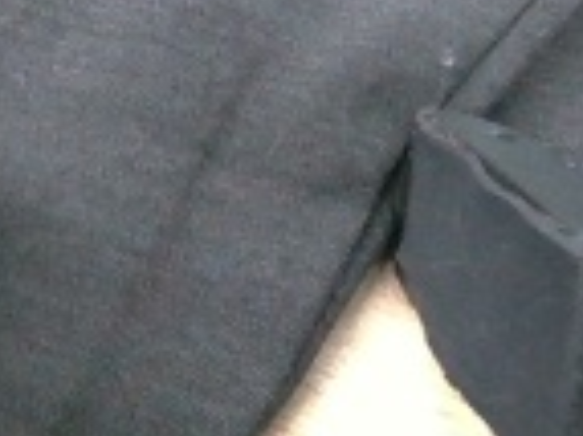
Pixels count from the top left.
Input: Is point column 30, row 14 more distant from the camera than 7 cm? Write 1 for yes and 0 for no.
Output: 1
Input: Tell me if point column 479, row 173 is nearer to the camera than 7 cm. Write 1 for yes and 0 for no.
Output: 0
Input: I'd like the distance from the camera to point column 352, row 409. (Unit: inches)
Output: 4.6 in
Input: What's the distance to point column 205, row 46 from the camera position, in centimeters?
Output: 12.9 cm
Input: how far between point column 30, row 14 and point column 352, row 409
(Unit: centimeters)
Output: 7.3 cm
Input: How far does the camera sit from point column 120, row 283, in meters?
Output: 0.112 m
